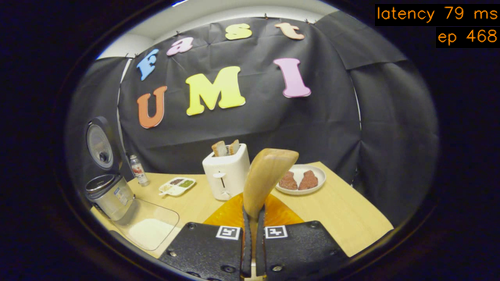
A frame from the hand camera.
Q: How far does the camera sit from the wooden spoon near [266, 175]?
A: 0.08 metres
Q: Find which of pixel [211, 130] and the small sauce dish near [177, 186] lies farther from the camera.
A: Pixel [211, 130]
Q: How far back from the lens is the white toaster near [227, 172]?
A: 0.34 metres
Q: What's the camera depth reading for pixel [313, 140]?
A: 0.68 metres
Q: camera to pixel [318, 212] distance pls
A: 0.25 metres
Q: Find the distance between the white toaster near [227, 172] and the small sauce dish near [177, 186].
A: 0.31 metres
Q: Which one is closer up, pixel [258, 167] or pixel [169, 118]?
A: Pixel [258, 167]
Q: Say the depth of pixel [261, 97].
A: 0.65 metres
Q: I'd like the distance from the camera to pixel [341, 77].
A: 0.56 metres
